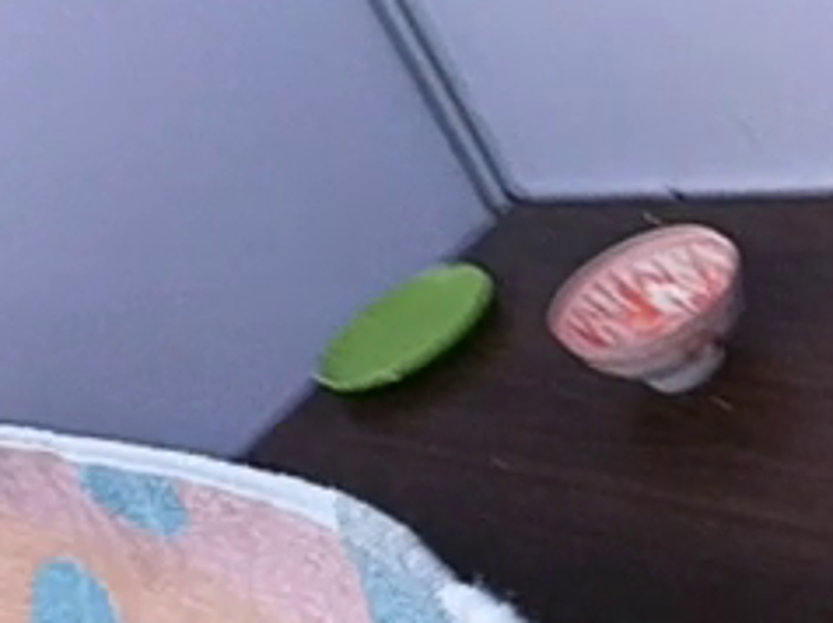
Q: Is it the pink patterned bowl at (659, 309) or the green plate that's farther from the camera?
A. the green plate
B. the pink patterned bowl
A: A
